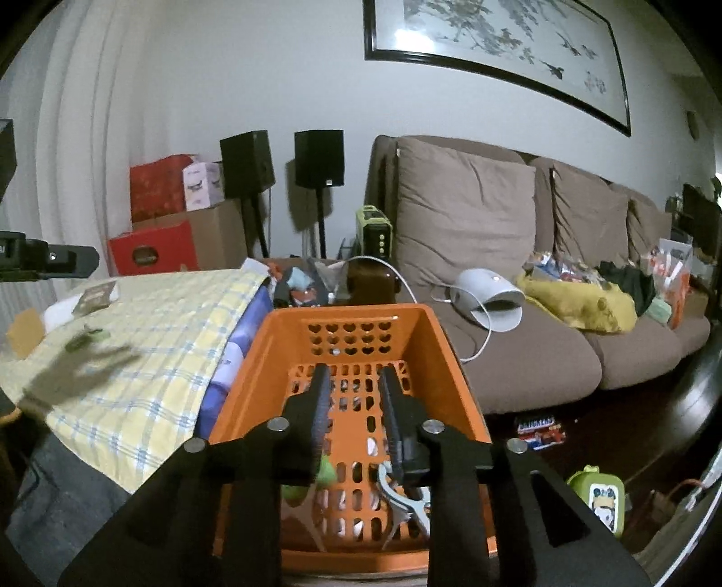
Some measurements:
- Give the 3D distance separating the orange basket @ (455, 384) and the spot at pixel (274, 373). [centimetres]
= 22.4
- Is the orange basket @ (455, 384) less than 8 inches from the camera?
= no
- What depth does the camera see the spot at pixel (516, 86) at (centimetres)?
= 85.1
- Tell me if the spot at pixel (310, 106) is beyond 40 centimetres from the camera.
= yes
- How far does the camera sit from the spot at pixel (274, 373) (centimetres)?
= 34.2
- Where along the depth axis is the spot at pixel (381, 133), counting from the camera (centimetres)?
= 101.4
